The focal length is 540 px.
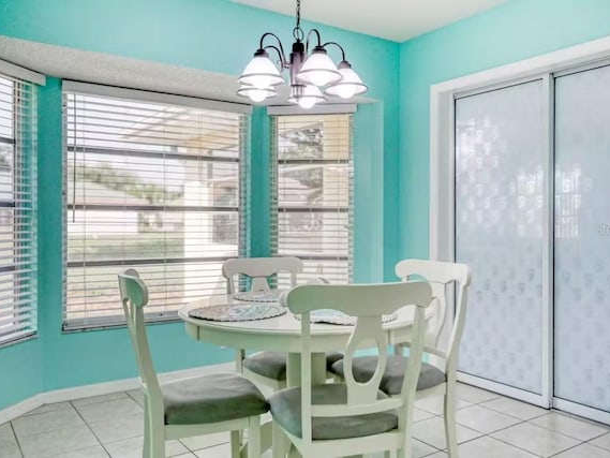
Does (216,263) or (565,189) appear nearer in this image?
(565,189)

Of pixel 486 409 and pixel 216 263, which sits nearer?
pixel 486 409

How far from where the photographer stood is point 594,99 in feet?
9.93

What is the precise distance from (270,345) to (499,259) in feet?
7.08

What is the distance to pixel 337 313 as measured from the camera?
7.61ft

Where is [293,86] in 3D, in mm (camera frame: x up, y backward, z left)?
(639, -2410, 53)

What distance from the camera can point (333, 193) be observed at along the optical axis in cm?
411

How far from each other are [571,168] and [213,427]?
8.16 feet

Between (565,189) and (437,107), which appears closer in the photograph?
(565,189)

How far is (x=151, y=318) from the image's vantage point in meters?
3.76

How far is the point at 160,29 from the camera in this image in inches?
122

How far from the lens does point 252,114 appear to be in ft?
13.5

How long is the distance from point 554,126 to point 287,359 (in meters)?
2.19

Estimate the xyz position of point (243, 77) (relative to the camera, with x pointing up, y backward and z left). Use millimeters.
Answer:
(659, -2345, 266)

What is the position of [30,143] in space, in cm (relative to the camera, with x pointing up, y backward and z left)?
(52, -330, 167)

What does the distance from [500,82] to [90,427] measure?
3.26 meters

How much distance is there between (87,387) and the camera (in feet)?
11.5

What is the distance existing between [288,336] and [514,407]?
2.03 meters

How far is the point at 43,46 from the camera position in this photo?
2.81 metres

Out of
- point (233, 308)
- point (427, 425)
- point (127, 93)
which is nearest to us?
point (233, 308)

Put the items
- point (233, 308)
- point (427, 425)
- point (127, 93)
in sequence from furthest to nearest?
1. point (127, 93)
2. point (427, 425)
3. point (233, 308)

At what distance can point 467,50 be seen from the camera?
3.61m

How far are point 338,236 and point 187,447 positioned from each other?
1940mm
